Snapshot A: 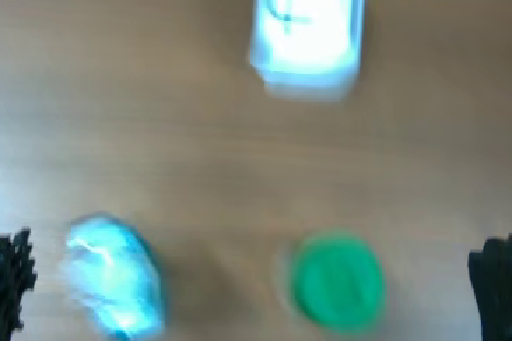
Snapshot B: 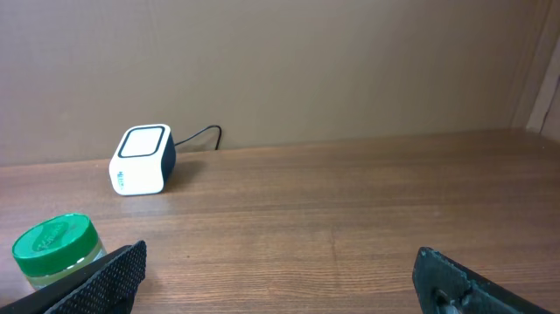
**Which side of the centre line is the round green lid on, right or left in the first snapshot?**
Right.

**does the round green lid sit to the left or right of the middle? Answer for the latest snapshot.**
Left.

